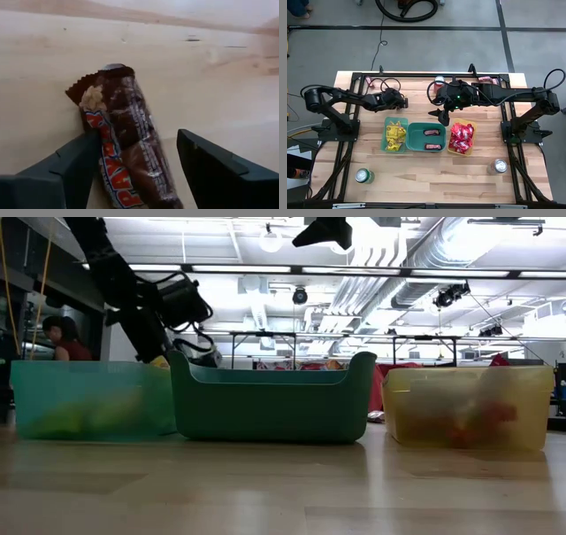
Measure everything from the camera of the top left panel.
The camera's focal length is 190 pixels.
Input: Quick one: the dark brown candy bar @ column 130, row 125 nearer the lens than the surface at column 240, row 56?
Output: Yes.
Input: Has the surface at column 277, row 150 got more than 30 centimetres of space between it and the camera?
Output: No.
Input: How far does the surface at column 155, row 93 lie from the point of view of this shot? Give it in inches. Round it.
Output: 5
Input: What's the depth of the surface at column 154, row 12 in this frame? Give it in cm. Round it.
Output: 15
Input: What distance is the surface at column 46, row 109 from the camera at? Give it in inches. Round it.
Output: 4
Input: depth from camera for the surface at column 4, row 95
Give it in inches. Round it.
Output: 4
